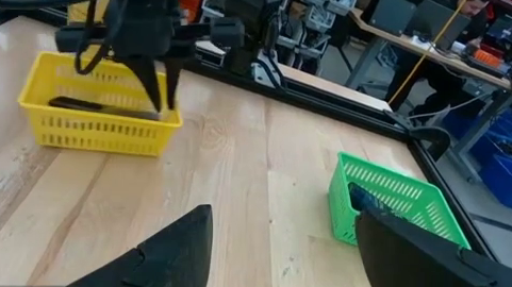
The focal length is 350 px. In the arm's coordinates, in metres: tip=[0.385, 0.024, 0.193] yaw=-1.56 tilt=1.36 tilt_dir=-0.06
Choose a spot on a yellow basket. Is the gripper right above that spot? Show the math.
Yellow basket: pixel (69, 129)
Spot straight below the gripper: below the picture
Error right in the picture ≈ -0.153 m
Error up in the picture ≈ 0.222 m
Picture right, in the arm's axes = (cos(yaw), sin(yaw)) = (cos(-1.56), sin(-1.56)) = (0.011, -1.000)
Picture up, in the arm's axes = (-sin(yaw), cos(yaw)) = (1.000, 0.011)
Move = error right × picture right + error up × picture up = -0.153 × (0.011, -1.000) + 0.222 × (1.000, 0.011) = (0.220, 0.155) m
Target = tip + move = (0.385, 0.024) + (0.220, 0.155) = (0.605, 0.179) m
Distance to move = √(0.220² + 0.155²) = 0.269 m
Lined up (within 0.02 m)? 0.269 ≥ 0.02, so no
